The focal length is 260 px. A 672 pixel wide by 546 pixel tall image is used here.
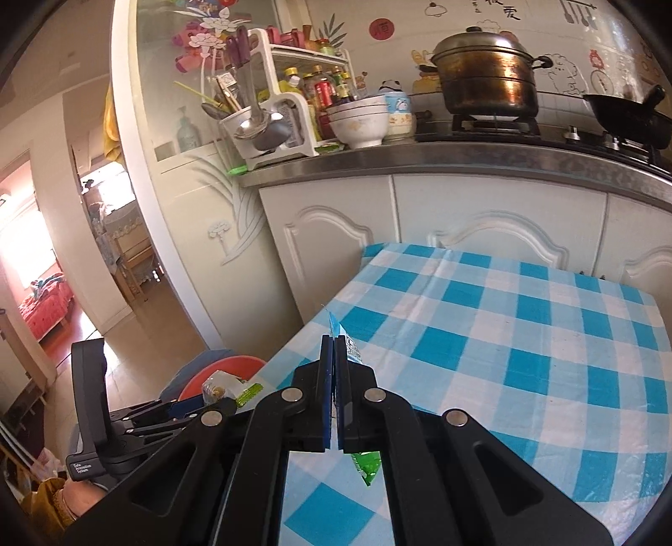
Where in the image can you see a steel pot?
(487, 76)

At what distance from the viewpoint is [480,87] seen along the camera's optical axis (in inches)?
14.45

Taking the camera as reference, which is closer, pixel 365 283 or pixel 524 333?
pixel 524 333

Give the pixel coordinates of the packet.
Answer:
(351, 347)

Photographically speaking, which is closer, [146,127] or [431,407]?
[431,407]

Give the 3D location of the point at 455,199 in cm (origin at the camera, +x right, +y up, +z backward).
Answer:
(20.5, 13.7, -40.4)

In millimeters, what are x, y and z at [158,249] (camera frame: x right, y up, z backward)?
(-439, 71, -522)

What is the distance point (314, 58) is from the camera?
21.15 inches

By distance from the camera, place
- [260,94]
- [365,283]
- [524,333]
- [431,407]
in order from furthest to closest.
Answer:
[260,94], [365,283], [524,333], [431,407]

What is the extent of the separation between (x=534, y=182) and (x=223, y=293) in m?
0.812

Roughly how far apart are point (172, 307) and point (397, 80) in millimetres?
2092

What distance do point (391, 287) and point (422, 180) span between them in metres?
0.201

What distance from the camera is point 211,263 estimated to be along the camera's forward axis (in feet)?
2.257

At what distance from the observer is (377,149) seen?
0.411 m

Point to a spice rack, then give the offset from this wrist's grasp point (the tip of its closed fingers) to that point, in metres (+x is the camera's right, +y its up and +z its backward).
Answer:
(294, 84), offset (-0.095, 0.455, -0.311)

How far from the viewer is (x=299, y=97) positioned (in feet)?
1.460

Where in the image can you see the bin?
[227, 370]

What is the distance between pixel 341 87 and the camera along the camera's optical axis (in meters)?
0.605

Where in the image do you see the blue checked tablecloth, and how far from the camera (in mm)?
(525,336), 251 mm

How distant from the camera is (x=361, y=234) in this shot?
565mm

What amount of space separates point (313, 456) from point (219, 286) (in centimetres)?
63.5

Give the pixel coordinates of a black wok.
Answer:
[626, 116]

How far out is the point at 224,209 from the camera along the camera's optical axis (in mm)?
691
